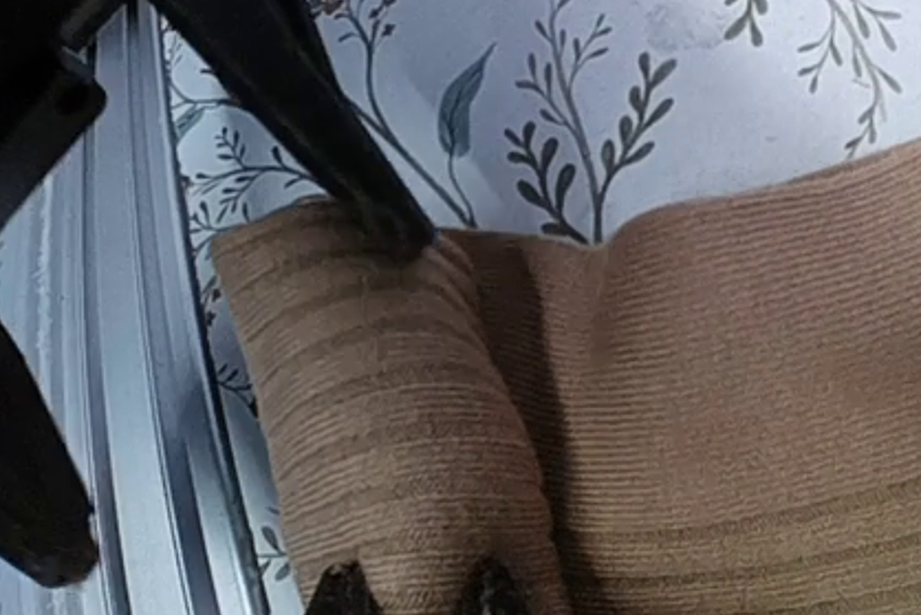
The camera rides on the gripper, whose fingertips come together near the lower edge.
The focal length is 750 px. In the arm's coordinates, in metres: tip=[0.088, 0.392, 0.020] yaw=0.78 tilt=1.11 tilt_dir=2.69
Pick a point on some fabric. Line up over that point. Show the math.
Fabric: pixel (805, 413)
Where the gripper would land: (419, 593)
Error right in the picture ≈ 0.054 m
Error up in the picture ≈ 0.016 m
Picture right, in the arm's axes = (cos(yaw), sin(yaw)) = (cos(0.78), sin(0.78)) = (0.711, 0.703)
Picture up, in the arm's axes = (-sin(yaw), cos(yaw)) = (-0.703, 0.711)
Move = error right * picture right + error up * picture up = 0.054 * (0.711, 0.703) + 0.016 * (-0.703, 0.711) = (0.027, 0.049) m
New position = tip + move = (0.088, 0.392) + (0.027, 0.049) = (0.115, 0.441) m
Distance to move = sqrt(0.027^2 + 0.049^2) = 0.056 m
Lined up to begin with (within 0.02 m)? 0.056 >= 0.02, so no
